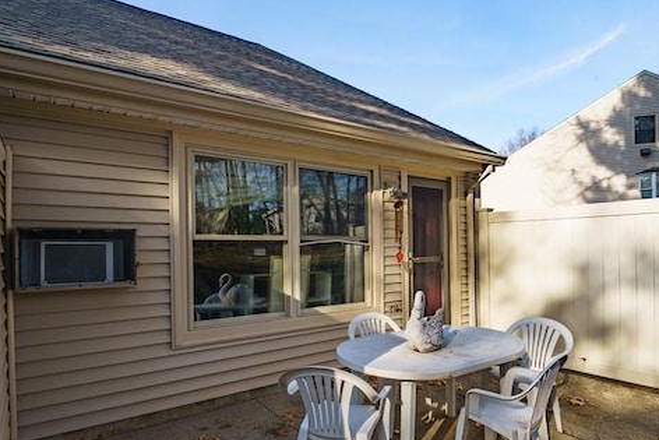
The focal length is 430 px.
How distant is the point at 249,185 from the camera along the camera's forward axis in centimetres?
413

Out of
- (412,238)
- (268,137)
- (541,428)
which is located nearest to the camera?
(541,428)

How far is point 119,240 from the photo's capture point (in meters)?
3.38

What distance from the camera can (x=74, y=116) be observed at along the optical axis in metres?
3.33

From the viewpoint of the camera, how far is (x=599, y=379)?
4329 mm

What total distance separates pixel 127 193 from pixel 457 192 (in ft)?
13.2

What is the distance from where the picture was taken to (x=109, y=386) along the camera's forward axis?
11.1 ft

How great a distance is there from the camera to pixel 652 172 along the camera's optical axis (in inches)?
530

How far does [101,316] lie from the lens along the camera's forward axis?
3372 millimetres

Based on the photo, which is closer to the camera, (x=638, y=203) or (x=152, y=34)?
(x=638, y=203)

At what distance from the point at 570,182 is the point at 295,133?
47.0 feet

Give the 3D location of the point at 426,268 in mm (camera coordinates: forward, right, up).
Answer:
(5527, 1272, -642)

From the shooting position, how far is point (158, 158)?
366 centimetres

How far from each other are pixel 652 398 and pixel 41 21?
251 inches

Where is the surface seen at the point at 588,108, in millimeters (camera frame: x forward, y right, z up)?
(14992, 9136, 3914)

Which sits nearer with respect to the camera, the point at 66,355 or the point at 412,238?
the point at 66,355

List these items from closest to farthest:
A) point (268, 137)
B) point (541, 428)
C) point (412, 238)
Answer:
point (541, 428) < point (268, 137) < point (412, 238)

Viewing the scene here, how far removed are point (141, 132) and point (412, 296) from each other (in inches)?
136

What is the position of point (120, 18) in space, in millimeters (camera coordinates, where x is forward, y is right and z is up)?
(5498, -2473, 2380)

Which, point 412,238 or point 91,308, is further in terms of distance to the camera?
point 412,238

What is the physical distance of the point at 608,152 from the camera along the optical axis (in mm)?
14592

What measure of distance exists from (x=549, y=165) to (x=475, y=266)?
39.8 ft

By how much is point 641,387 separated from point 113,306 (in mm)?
4903
